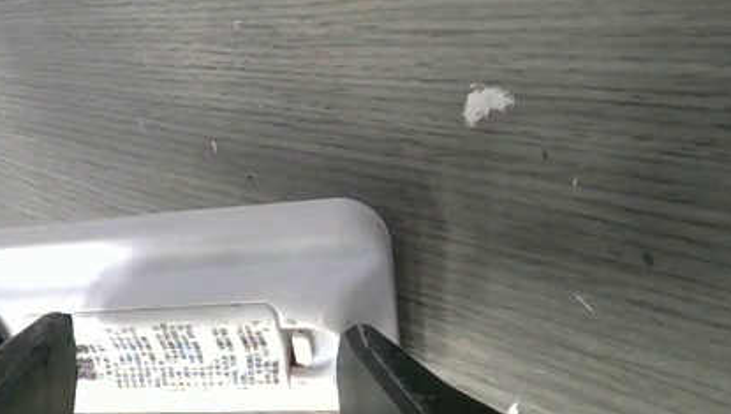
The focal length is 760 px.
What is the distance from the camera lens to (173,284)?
0.147m

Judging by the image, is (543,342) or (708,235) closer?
(708,235)

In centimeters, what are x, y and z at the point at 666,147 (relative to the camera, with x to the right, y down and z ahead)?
(4.1, -0.8, 11.6)

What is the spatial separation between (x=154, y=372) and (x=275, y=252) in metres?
0.038

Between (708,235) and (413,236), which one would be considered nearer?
(708,235)

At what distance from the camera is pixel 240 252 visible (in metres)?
0.147

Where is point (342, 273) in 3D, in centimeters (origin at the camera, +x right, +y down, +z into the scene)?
(-0.5, 1.3, 14.6)

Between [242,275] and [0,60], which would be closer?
[242,275]

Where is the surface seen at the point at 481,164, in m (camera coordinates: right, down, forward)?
(0.019, -0.007, 0.139)

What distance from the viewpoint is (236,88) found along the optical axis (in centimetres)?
17.8

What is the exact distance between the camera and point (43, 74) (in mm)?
247

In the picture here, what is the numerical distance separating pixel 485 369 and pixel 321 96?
0.064m

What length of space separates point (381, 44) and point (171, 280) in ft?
0.197

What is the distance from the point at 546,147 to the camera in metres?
0.129

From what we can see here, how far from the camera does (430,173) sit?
147mm

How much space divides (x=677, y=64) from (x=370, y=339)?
61 millimetres

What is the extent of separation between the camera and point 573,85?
122mm

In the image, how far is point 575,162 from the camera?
0.415ft

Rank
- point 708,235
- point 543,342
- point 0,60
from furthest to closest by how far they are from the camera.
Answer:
point 0,60 > point 543,342 > point 708,235

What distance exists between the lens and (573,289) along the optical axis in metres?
0.136

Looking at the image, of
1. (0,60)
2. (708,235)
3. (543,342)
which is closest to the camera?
(708,235)

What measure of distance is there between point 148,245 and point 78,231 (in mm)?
17

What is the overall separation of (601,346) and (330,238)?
0.050m
